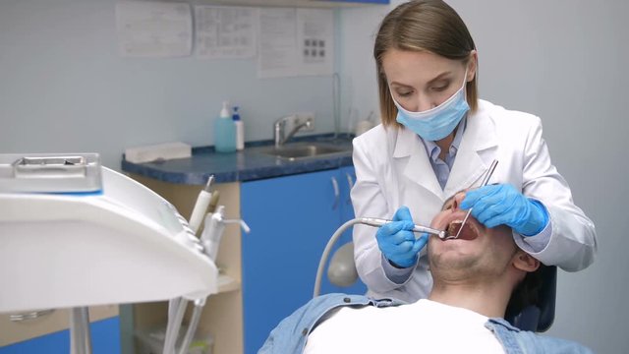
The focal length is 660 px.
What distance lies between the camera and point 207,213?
0.90 m

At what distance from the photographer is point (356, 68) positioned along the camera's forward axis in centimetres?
333

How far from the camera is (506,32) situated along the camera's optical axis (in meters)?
2.67

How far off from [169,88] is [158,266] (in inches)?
81.4

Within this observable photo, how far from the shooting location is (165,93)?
272 centimetres

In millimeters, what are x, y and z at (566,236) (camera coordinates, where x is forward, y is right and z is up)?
(1318, 503, -119)

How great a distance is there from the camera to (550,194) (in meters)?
1.43

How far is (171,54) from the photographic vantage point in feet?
8.91

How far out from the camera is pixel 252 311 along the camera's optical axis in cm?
254

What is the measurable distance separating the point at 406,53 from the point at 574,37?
4.32ft

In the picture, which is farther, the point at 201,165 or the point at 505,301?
the point at 201,165

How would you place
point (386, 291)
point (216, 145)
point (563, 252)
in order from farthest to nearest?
point (216, 145), point (386, 291), point (563, 252)

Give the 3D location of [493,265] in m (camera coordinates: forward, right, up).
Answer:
(1.39, 0.38, -0.19)

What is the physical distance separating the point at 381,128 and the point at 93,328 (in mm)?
1166

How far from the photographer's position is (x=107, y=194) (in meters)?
0.79

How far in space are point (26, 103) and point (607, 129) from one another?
2075mm

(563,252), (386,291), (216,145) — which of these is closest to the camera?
(563,252)

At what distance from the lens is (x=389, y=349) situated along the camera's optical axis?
1.24 m

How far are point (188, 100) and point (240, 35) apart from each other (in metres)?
0.39

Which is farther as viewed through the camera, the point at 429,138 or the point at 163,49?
the point at 163,49

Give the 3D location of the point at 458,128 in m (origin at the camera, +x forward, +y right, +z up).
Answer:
(1.60, 0.35, 0.12)

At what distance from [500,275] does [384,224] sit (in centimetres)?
27

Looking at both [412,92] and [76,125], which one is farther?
[76,125]
